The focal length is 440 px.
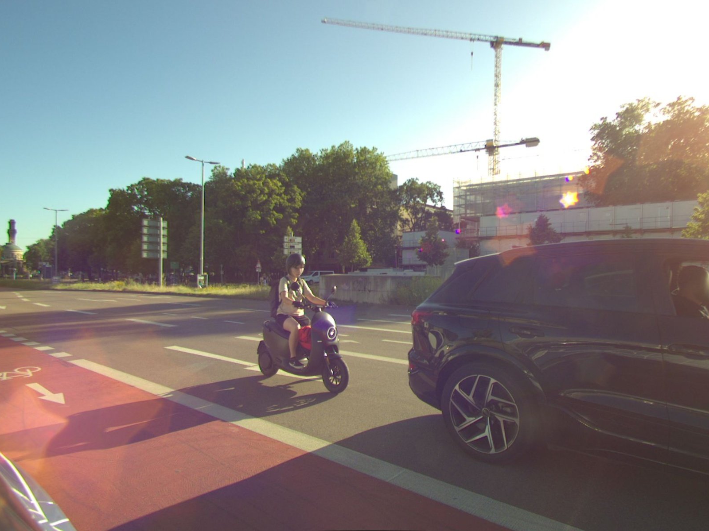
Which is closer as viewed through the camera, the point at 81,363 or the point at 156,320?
the point at 81,363

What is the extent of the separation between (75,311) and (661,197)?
5421 cm

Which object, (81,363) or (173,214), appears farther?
(173,214)

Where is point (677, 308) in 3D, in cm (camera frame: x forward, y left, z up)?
(266, -200, -26)

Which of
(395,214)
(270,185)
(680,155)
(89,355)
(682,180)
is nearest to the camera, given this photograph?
(89,355)

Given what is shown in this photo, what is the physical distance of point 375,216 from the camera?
7866 cm

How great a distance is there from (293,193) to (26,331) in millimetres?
57730

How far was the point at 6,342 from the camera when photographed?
10.1 m

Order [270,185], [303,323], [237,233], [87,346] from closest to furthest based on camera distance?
1. [303,323]
2. [87,346]
3. [270,185]
4. [237,233]

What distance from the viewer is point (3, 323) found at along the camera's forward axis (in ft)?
45.3

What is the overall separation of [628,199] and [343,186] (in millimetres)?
44466

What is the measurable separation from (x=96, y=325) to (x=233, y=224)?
5197 centimetres

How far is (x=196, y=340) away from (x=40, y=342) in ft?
11.4

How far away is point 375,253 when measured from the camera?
77.5 metres

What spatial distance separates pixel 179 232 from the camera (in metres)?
75.6

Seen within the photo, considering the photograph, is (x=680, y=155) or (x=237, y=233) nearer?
(x=680, y=155)

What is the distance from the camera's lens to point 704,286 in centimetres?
322

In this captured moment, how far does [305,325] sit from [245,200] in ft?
199

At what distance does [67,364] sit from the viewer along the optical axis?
7.39m

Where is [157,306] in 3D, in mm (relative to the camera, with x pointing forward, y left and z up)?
(19739, 8589, -1751)

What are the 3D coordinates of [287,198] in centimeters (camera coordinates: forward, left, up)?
(6600, 982, 964)

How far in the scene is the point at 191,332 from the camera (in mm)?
11099

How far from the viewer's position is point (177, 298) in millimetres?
25327
